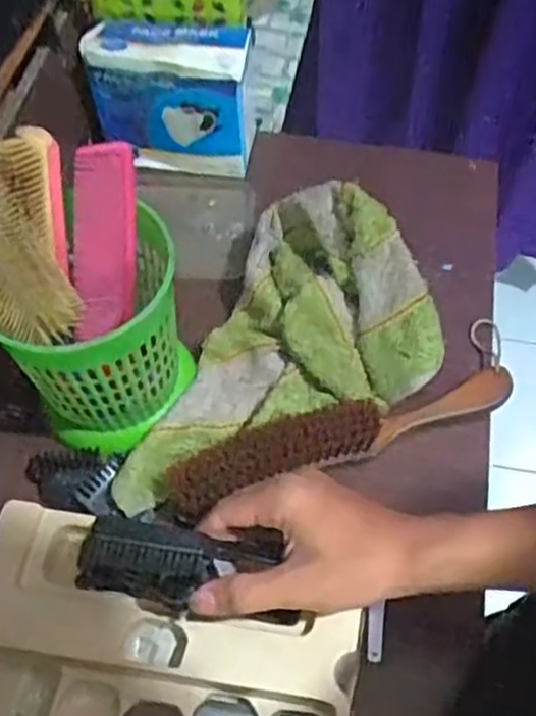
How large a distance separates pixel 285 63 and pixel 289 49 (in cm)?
2.1

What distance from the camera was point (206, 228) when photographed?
647 millimetres

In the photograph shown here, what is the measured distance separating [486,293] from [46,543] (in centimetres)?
39.5

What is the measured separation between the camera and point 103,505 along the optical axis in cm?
49.5

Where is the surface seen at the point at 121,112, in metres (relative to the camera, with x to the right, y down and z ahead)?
(-0.125, -0.210, 0.634)

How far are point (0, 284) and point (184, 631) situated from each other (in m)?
0.22

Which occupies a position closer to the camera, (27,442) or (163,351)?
(163,351)

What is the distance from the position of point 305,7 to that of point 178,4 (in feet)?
0.88

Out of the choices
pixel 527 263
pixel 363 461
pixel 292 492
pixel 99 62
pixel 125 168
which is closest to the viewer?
pixel 292 492

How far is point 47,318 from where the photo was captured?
0.43m

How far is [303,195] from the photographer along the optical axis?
56.7 centimetres

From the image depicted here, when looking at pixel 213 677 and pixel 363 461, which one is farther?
pixel 363 461

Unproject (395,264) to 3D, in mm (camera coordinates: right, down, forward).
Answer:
(94, -68, 535)

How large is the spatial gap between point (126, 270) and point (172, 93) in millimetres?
201

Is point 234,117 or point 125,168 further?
point 234,117

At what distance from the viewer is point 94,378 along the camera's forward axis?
446 mm

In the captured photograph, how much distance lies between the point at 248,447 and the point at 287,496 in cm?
10.2

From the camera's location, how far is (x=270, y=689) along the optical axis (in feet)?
1.30

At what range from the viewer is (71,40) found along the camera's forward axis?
60.3cm

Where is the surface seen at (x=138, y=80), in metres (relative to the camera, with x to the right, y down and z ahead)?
(-0.106, -0.226, 0.602)

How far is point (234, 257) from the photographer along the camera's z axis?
2.051 feet

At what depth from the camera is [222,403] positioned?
21.00 inches

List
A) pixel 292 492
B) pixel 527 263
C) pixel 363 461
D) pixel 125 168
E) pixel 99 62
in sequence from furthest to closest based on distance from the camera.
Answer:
pixel 527 263
pixel 99 62
pixel 363 461
pixel 125 168
pixel 292 492
